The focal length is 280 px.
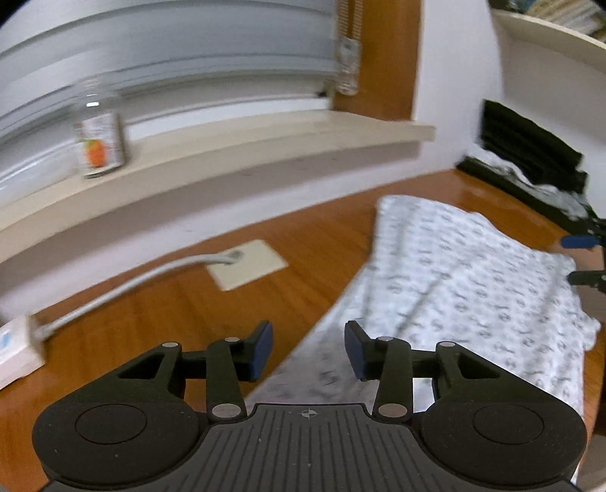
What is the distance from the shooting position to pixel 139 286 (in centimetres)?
24.3

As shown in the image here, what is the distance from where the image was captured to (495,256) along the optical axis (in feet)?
0.897

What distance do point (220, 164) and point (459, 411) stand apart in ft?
0.785

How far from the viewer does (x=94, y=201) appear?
0.560ft

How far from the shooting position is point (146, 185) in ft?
0.643

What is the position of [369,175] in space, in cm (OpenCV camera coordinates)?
(9.5, -12.3, 43.4)

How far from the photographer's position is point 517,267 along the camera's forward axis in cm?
26.3

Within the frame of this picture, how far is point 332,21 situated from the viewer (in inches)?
12.76

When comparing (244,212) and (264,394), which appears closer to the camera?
(264,394)

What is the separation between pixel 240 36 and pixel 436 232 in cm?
33.2

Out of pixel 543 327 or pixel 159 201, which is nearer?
pixel 543 327

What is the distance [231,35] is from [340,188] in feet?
0.867

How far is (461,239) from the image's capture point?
289mm

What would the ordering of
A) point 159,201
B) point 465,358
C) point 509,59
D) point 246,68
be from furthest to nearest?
point 509,59
point 246,68
point 159,201
point 465,358

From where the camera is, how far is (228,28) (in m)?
0.252

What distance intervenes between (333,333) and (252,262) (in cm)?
12.1

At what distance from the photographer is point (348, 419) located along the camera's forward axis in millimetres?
57

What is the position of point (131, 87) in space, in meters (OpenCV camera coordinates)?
(-0.190, -0.178, 0.221)

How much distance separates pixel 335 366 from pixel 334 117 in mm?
322

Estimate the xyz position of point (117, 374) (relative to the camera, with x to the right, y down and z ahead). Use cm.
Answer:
(-5.9, 3.7, 6.7)

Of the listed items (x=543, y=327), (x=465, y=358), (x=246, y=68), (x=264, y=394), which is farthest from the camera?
(x=246, y=68)

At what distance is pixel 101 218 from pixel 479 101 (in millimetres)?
797

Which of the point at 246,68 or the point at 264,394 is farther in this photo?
the point at 246,68
